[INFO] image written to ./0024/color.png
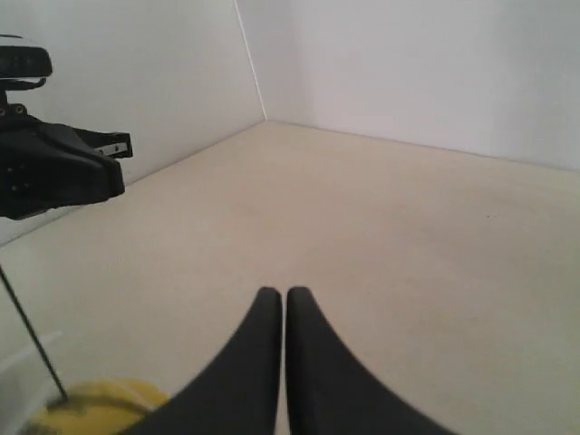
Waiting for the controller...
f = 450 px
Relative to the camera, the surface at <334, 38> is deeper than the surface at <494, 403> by 0.46 meters.
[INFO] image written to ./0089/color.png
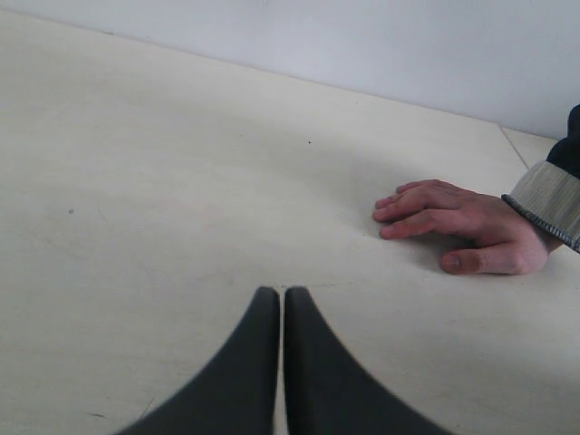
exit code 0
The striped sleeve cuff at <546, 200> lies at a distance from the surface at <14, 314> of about 0.44 meters.
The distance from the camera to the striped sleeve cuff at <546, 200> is 0.42 meters.
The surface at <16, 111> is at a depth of 0.44 meters.
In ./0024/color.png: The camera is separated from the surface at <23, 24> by 0.73 meters.
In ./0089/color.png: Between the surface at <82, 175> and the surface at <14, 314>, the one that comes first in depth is the surface at <14, 314>.
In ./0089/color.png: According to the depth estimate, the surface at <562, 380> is 0.34 meters from the camera.
